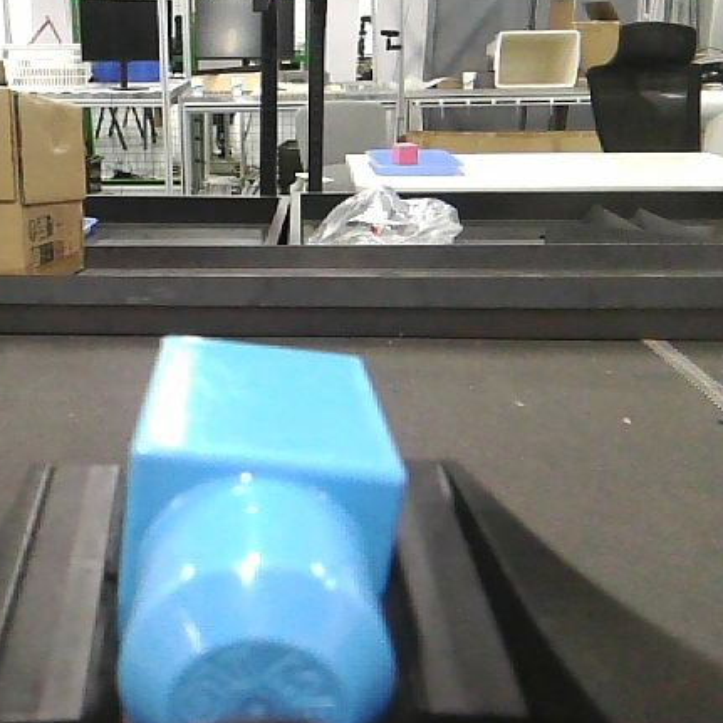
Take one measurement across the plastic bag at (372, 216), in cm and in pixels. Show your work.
True size ~ 25.7 cm
Edge pixels: (327, 216), (457, 216)
Size in pixels = 457 - 327 = 130 px
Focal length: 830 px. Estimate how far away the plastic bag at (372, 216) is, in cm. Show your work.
Distance from the camera = focal length * true size / size in pixels = 830 * 25.7 / 130 = 164.1 cm
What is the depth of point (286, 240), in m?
1.684
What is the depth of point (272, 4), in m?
1.740
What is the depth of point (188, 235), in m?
1.742
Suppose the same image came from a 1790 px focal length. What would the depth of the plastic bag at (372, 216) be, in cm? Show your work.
Distance from the camera = focal length * true size / size in pixels = 1790 * 25.7 / 130 = 353.9 cm
